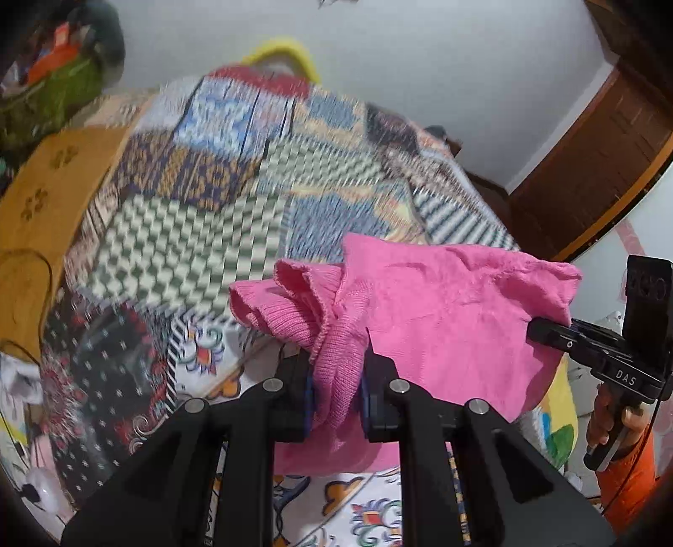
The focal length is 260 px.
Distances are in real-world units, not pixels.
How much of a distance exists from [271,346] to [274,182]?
0.821 ft

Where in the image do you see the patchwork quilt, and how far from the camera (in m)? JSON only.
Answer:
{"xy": [202, 219], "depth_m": 0.335}

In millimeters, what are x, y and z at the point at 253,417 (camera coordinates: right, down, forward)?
(-24, 42, 63)

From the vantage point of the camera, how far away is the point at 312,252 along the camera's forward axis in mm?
274

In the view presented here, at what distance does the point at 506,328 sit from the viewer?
0.504ft

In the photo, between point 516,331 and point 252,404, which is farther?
point 516,331

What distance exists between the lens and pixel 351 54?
37.82 inches

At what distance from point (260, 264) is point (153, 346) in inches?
5.50

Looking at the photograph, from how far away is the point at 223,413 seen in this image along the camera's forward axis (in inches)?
2.57

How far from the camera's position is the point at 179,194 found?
0.313m

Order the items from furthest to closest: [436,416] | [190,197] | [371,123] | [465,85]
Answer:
[465,85]
[371,123]
[190,197]
[436,416]

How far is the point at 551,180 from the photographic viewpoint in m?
1.525

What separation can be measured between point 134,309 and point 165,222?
0.145 m

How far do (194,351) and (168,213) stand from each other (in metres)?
0.214

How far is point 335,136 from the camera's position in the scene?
0.480 m

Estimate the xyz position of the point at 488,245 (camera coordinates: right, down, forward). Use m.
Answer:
(0.252, -0.044, 0.379)

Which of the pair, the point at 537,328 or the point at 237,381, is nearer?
the point at 537,328

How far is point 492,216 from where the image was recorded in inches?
18.83

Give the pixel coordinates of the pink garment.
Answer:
[442,312]
